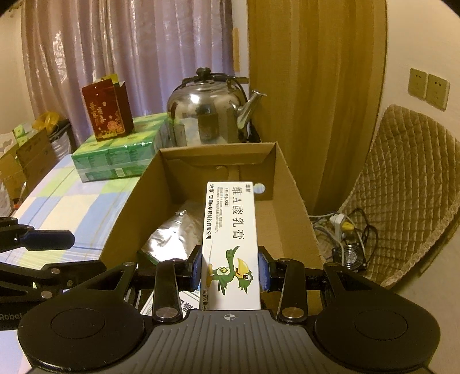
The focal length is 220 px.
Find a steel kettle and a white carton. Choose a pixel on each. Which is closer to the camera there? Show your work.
Steel kettle: pixel (210, 109), depth ~ 49.7 cm
White carton: pixel (229, 264), depth ~ 12.3 cm
Comparison: 12.3 < 49.7
Closer to the camera: white carton
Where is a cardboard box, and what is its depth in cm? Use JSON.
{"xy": [178, 175], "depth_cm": 38.9}
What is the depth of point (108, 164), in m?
0.492
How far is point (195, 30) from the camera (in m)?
1.032
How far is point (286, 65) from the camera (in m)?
0.535
